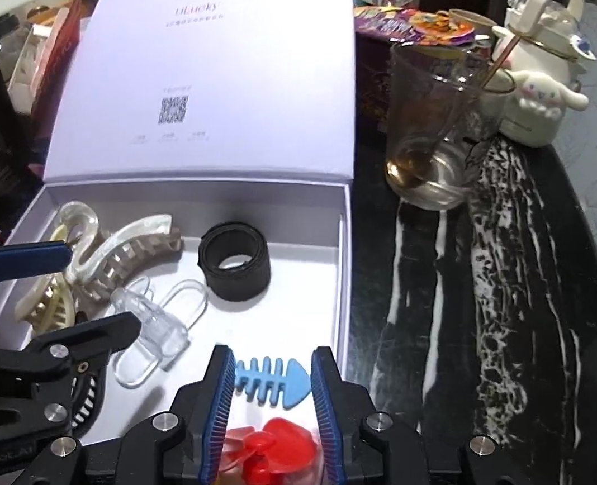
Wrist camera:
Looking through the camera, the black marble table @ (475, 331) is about 18.8 centimetres away.
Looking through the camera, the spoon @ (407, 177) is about 24.4 centimetres away.
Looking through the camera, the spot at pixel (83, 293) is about 17.9 centimetres away.
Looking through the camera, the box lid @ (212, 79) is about 19.5 centimetres away.
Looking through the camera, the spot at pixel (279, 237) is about 22.2 centimetres away.
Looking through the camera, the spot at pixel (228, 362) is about 10.3 centimetres away.
